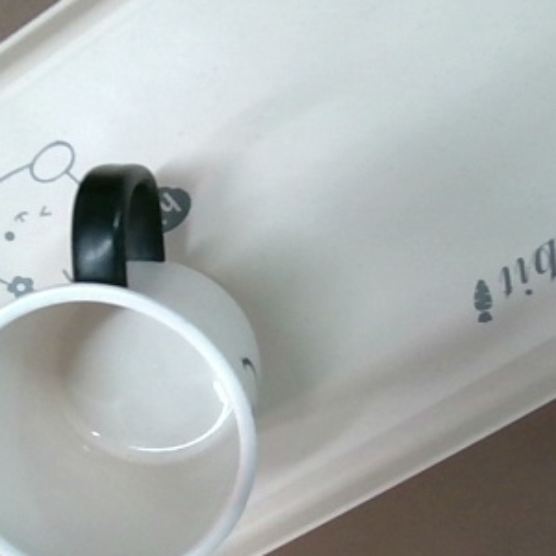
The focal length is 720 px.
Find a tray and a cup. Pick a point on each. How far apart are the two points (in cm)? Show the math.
Tray: at (432, 110), depth ≈ 26.5 cm
Cup: at (95, 443), depth ≈ 29.7 cm
Offset across the image ≈ 18.5 cm
Depth offset = 29.7 - 26.5 = 3.2 cm
Total distance = sqrt(offset across the image^2 + depth offset^2) = sqrt(18.5^2 + 3.2^2) = 18.8 cm
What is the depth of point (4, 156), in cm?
27.3
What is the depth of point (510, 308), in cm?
28.2
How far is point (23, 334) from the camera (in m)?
0.226
